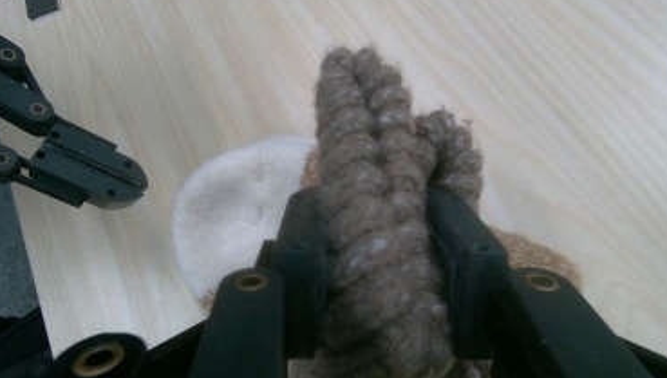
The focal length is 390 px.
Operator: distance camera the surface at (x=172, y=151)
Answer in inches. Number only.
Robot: 9.0
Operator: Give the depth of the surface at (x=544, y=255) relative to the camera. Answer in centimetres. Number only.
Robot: 18.8
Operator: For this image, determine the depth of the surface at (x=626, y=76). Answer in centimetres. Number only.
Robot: 21.2
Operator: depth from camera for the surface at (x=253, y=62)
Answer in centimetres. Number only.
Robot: 24.2
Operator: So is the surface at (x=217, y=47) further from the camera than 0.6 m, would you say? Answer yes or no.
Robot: No.
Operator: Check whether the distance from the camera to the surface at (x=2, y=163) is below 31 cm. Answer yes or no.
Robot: Yes.
